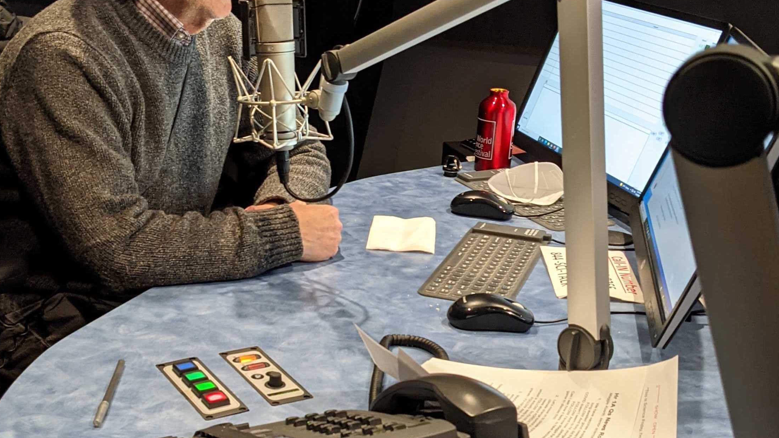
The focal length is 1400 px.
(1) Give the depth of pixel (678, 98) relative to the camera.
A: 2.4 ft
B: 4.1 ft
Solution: A
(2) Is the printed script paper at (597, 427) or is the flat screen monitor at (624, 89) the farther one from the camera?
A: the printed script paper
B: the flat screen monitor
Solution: B
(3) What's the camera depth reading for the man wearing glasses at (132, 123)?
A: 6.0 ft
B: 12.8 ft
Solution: A
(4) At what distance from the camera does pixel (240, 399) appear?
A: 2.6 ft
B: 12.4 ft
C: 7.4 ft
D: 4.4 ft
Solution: D
